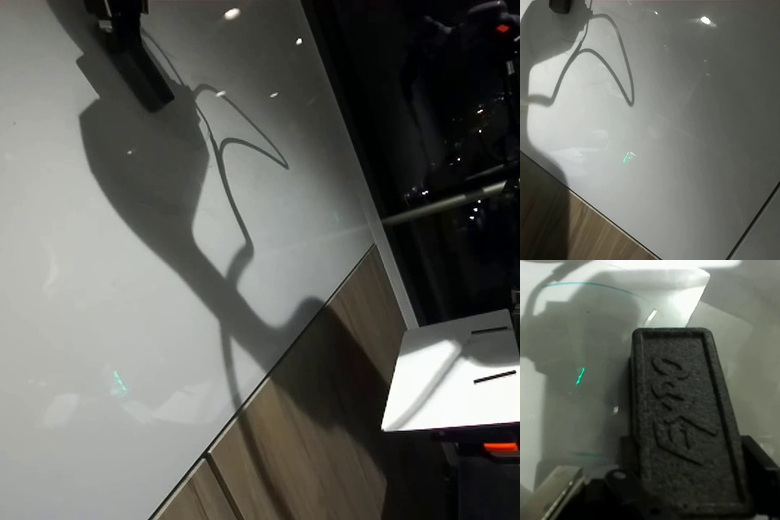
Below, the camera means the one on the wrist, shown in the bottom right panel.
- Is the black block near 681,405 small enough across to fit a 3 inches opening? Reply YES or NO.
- YES
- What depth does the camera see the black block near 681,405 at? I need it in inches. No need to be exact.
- 6 inches
